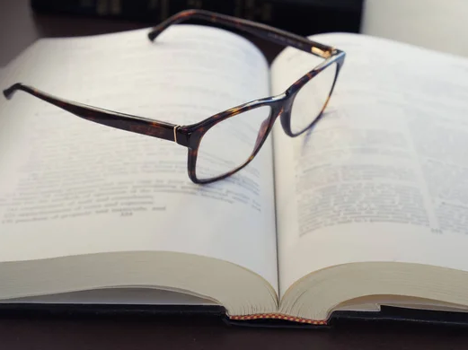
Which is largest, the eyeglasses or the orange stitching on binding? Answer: The eyeglasses.
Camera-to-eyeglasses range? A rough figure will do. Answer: 20 in.
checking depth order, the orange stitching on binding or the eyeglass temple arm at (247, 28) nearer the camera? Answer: The orange stitching on binding.
